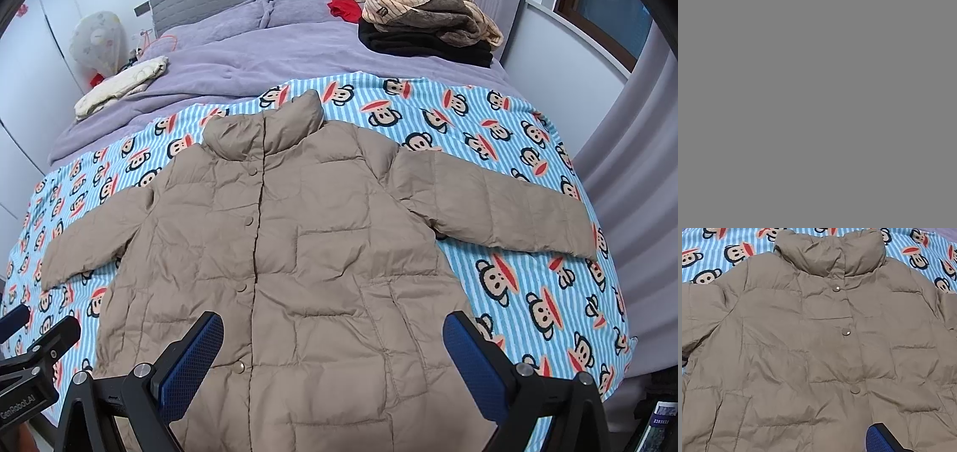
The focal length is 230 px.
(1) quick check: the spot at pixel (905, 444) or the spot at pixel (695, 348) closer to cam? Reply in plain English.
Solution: In the comparison between the spot at pixel (905, 444) and the spot at pixel (695, 348), the closer to the camera is the spot at pixel (905, 444).
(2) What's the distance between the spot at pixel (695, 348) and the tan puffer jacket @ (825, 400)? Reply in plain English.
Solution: Measured in 3D, the distance from the spot at pixel (695, 348) to the tan puffer jacket @ (825, 400) is 21.8 cm.
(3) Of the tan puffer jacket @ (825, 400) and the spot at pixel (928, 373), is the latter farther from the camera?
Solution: Yes.
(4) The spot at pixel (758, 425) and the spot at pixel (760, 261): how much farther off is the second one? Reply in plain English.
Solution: Along the viewing axis, the spot at pixel (760, 261) lies beyond the spot at pixel (758, 425) by 14.5 cm.
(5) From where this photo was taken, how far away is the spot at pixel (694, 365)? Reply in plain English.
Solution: The depth of the spot at pixel (694, 365) is 31.8 cm.
